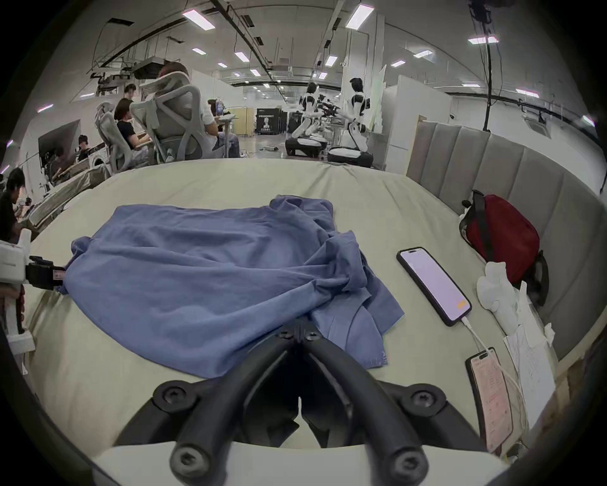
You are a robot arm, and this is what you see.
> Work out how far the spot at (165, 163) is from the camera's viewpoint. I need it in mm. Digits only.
801
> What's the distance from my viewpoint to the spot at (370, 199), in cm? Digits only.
49.0
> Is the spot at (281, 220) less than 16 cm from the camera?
Nope
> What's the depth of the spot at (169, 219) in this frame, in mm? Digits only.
308
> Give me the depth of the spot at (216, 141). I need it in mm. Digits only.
1083
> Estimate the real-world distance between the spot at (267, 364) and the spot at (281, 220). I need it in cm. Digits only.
25.4
